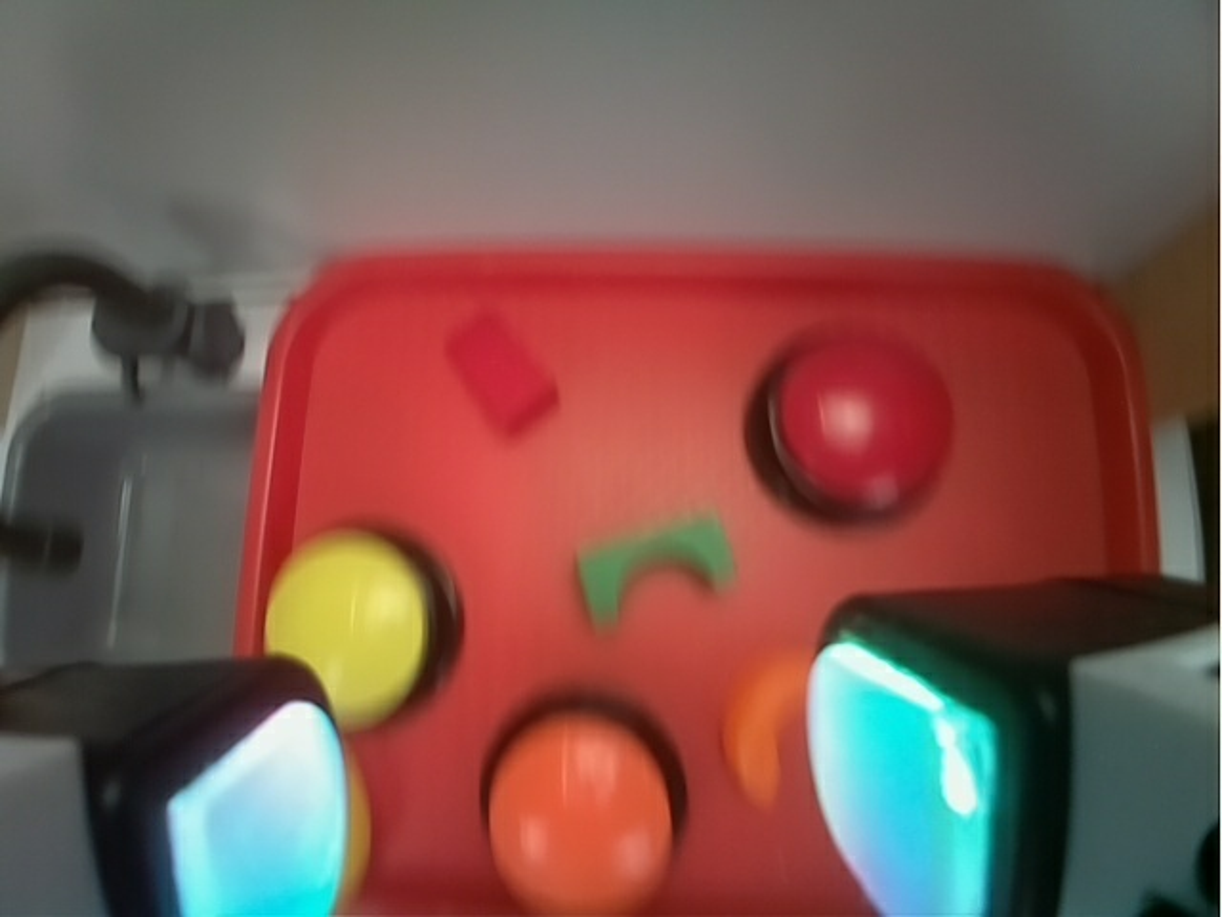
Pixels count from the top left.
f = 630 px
Operator: If a loop walks image rows from top to bottom, which of the yellow button at pixel x=350, y=600 or the red button at pixel x=860, y=411 does it hit last?
Robot: the yellow button
Operator: In a top-to-bottom list of what's in the photo, would the red button at pixel x=860, y=411 be placed ahead of the yellow button at pixel x=350, y=600?
Robot: yes
Operator: A crop window starts centred on the image; to move it farther from the red button at pixel x=860, y=411, should it slide left or right?
Robot: left
Operator: If the yellow button at pixel x=350, y=600 drifted to the left in the image, would it gain clearance from the red button at pixel x=860, y=411?
Robot: yes
